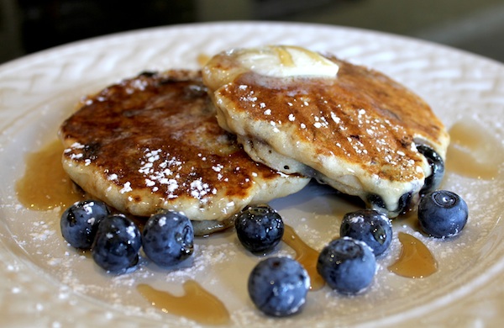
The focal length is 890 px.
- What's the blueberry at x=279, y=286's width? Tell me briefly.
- Width-wise, the blueberry at x=279, y=286 comes in at 1.4 cm.
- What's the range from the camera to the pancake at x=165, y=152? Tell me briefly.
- Seen from the camera, the pancake at x=165, y=152 lies at a depth of 25.4 cm.
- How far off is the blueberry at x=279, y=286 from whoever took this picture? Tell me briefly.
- Looking through the camera, the blueberry at x=279, y=286 is about 21.5 cm away.
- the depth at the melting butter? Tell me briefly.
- The depth of the melting butter is 26.9 cm.
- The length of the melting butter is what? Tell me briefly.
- A ruler laid along the melting butter would read about 3.2 cm.
